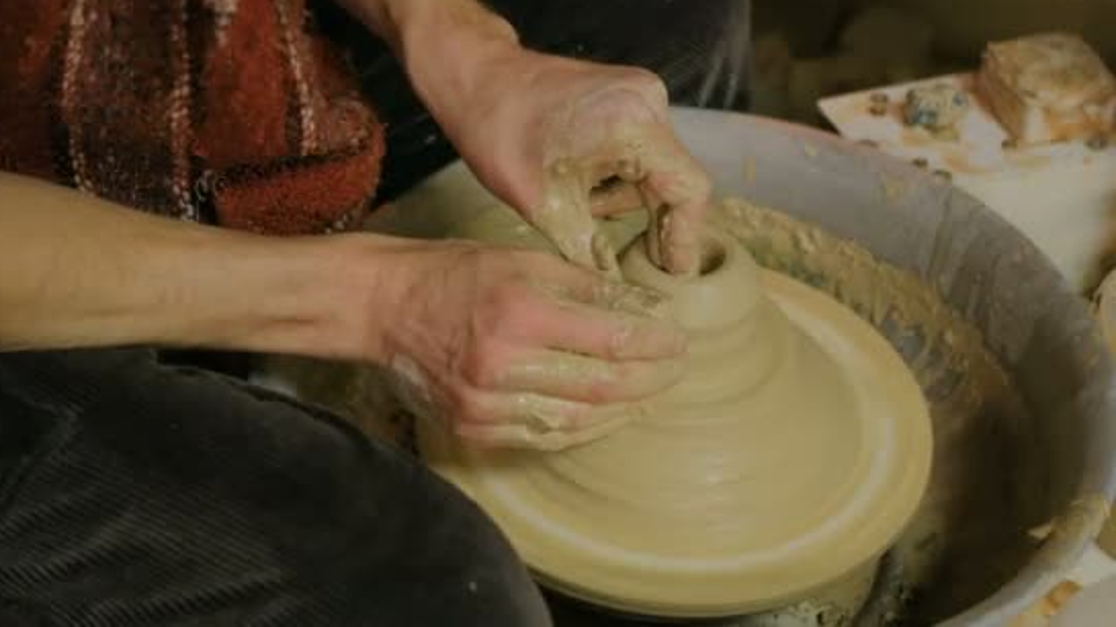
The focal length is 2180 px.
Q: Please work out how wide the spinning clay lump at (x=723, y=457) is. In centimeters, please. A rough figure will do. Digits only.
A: 26
